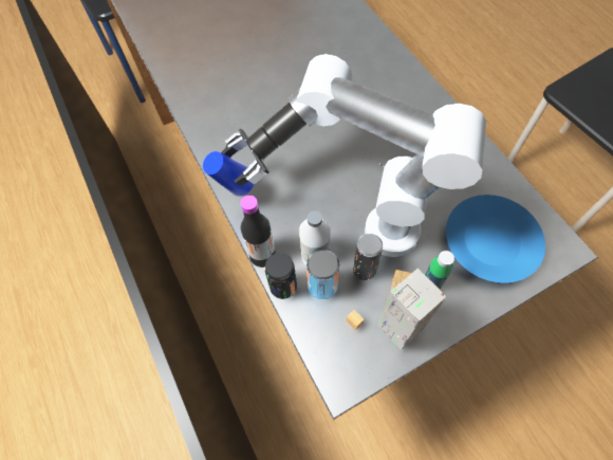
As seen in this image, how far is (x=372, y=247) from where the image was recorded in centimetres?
90.6

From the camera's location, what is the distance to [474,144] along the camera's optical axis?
71.4 centimetres

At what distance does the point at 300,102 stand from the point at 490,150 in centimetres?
56.1

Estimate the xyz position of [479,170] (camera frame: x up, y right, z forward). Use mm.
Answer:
(95, 278, 720)

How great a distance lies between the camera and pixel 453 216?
106.5 cm

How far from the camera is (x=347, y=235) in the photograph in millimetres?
1072

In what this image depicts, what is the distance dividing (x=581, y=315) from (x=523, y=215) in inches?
33.11

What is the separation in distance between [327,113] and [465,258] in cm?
44.9

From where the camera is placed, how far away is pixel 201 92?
1.30m

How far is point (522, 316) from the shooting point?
1642mm

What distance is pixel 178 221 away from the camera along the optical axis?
73.82 inches

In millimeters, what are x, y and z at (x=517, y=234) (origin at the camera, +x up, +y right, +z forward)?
(-10, 501, 1056)

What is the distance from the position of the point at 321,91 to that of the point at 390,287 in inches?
17.44

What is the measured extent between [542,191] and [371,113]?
54.61 inches

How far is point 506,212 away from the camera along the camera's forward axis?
3.533ft

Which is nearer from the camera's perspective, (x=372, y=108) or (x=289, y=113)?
(x=372, y=108)

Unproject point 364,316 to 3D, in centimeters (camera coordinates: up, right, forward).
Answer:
(-18.7, 12.5, 97.7)

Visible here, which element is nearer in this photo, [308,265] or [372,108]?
[372,108]

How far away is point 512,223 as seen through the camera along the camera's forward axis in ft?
3.50

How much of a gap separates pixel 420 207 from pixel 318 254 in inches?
8.67
